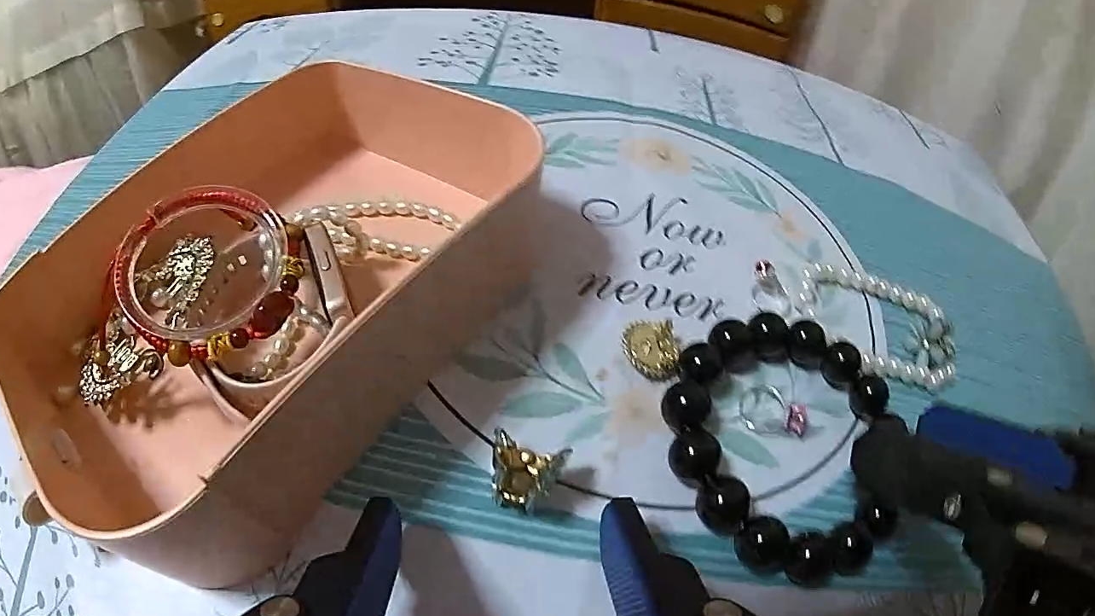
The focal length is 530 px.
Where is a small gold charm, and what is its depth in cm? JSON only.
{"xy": [522, 477], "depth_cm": 12.5}
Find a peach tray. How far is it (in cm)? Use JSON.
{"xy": [205, 496], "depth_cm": 8.9}
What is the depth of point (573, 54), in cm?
27.8
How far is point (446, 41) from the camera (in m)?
0.29
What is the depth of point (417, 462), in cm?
14.2
